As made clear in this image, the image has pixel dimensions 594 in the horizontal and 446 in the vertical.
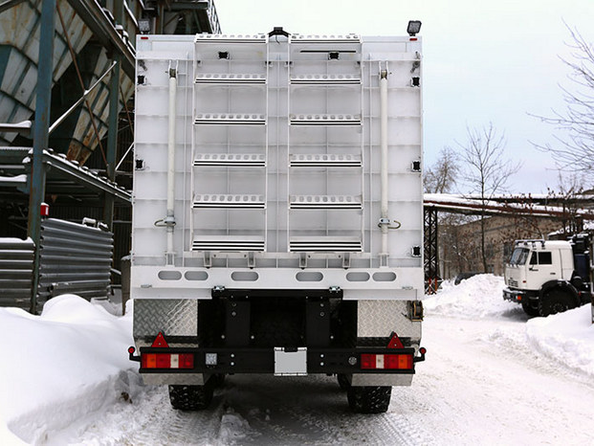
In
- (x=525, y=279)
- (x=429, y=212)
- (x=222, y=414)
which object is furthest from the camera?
(x=429, y=212)

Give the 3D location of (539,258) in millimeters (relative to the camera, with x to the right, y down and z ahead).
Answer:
(8296, 1225, 18333)

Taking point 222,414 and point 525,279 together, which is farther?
point 525,279

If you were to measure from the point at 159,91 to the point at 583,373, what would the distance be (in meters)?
8.31

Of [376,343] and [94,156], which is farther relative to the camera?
[94,156]

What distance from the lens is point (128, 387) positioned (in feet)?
20.0

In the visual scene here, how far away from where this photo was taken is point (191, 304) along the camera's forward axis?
4.89 metres

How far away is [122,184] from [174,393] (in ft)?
53.5

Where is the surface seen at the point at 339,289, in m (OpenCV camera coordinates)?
(0.38, 0.60, 4.84)

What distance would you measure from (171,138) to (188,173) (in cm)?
36

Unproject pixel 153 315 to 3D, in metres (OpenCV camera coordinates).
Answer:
(-1.32, 0.85, 4.89)

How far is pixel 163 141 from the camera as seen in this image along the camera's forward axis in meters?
4.96

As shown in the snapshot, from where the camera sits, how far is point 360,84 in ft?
16.4

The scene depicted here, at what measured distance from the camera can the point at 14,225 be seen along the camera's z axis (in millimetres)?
15059

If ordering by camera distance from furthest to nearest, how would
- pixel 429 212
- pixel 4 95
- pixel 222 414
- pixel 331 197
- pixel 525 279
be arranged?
pixel 429 212
pixel 525 279
pixel 4 95
pixel 222 414
pixel 331 197

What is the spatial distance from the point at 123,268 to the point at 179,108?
589 centimetres

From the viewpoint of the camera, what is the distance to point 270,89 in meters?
5.02

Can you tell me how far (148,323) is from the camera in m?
4.89

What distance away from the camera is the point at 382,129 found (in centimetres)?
495

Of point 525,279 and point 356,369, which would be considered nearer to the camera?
point 356,369

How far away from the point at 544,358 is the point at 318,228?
8087mm

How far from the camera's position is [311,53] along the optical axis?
16.7ft

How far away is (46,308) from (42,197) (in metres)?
1.92
